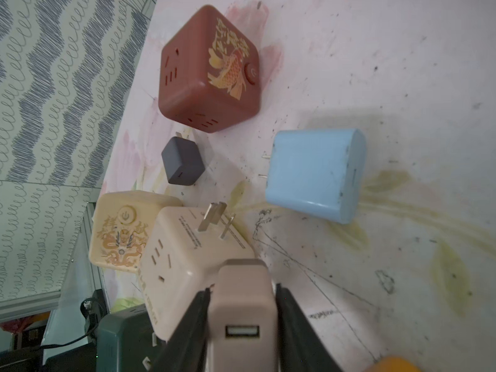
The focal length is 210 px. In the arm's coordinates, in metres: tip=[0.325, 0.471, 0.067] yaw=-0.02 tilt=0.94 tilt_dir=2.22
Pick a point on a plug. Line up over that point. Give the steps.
Plug: pixel (243, 306)
Spot straight below the gripper: (291, 282)
Gap right in the picture ≈ 0.011 m, ignoring height (the point only appears left of the landing spot because of the viewpoint)
Gap up in the picture ≈ 0.003 m
Picture right, in the arm's axes = (cos(yaw), sin(yaw)) = (cos(-0.02), sin(-0.02)) = (1.000, -0.020)
Picture up, in the arm's axes = (-sin(yaw), cos(yaw)) = (0.020, 1.000)
Move = gap right × picture right + gap up × picture up = 0.011 × (1.000, -0.020) + 0.003 × (0.020, 1.000) = (0.011, 0.003) m
Target = tip + move = (0.325, 0.471) + (0.011, 0.003) = (0.336, 0.474) m
Distance to move = √(0.011² + 0.003²) = 0.011 m
Lined up before the move (within 0.02 m)? 0.011 < 0.02, so yes
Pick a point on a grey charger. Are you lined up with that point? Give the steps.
Grey charger: pixel (182, 164)
Spot straight below the gripper: (291, 282)
Gap right in the picture ≈ -0.089 m
Gap up in the picture ≈ 0.084 m
Picture right, in the arm's axes = (cos(yaw), sin(yaw)) = (cos(-0.02), sin(-0.02)) = (1.000, -0.020)
Picture up, in the arm's axes = (-sin(yaw), cos(yaw)) = (0.020, 1.000)
Move = gap right × picture right + gap up × picture up = -0.089 × (1.000, -0.020) + 0.084 × (0.020, 1.000) = (-0.087, 0.086) m
Target = tip + move = (0.325, 0.471) + (-0.087, 0.086) = (0.238, 0.557) m
Distance to move = √((-0.087)² + 0.086²) = 0.122 m
Lined up (within 0.02 m)? 0.122 ≥ 0.02, so no
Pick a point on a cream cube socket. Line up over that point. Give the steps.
Cream cube socket: pixel (183, 258)
Spot straight below the gripper: (291, 282)
Gap right in the picture ≈ -0.035 m
Gap up in the picture ≈ 0.015 m
Picture right, in the arm's axes = (cos(yaw), sin(yaw)) = (cos(-0.02), sin(-0.02)) = (1.000, -0.020)
Picture up, in the arm's axes = (-sin(yaw), cos(yaw)) = (0.020, 1.000)
Move = gap right × picture right + gap up × picture up = -0.035 × (1.000, -0.020) + 0.015 × (0.020, 1.000) = (-0.035, 0.016) m
Target = tip + move = (0.325, 0.471) + (-0.035, 0.016) = (0.290, 0.487) m
Distance to move = √((-0.035)² + 0.016²) = 0.038 m
Lined up before the move (within 0.02 m)? 0.038 ≥ 0.02, so no
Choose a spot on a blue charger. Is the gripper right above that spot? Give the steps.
Blue charger: pixel (316, 173)
Spot straight below the gripper: (291, 282)
Gap right in the picture ≈ 0.032 m
Gap up in the picture ≈ 0.055 m
Picture right, in the arm's axes = (cos(yaw), sin(yaw)) = (cos(-0.02), sin(-0.02)) = (1.000, -0.020)
Picture up, in the arm's axes = (-sin(yaw), cos(yaw)) = (0.020, 1.000)
Move = gap right × picture right + gap up × picture up = 0.032 × (1.000, -0.020) + 0.055 × (0.020, 1.000) = (0.033, 0.054) m
Target = tip + move = (0.325, 0.471) + (0.033, 0.054) = (0.358, 0.525) m
Distance to move = √(0.033² + 0.054²) = 0.063 m
Lined up (within 0.02 m)? 0.063 ≥ 0.02, so no
